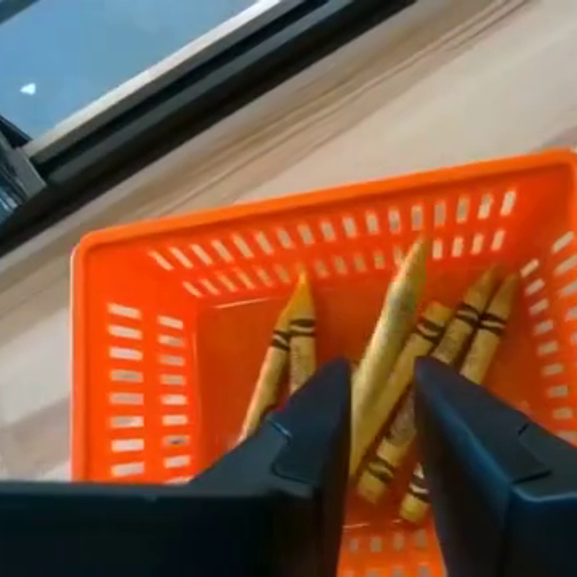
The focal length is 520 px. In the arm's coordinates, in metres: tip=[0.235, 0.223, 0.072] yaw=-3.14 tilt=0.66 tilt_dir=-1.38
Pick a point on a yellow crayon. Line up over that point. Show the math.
Yellow crayon: at (391, 329)
Going straight down, the gripper lands at: (400, 407)
Gap right in the image ≈ -0.001 m
Gap up in the image ≈ 0.023 m
Image right, in the arm's axes = (cos(yaw), sin(yaw)) = (cos(-3.14), sin(-3.14)) = (-1.000, -0.002)
Image up, in the arm's axes = (-sin(yaw), cos(yaw)) = (0.002, -1.000)
Move = gap right × image right + gap up × image up = -0.001 × (-1.000, -0.002) + 0.023 × (0.002, -1.000) = (0.001, -0.023) m
New position = tip + move = (0.235, 0.223) + (0.001, -0.023) = (0.236, 0.200) m
Distance to move = √(0.001² + (-0.023)²) = 0.023 m
Already lined up (within 0.02 m)? 0.023 ≥ 0.02, so no
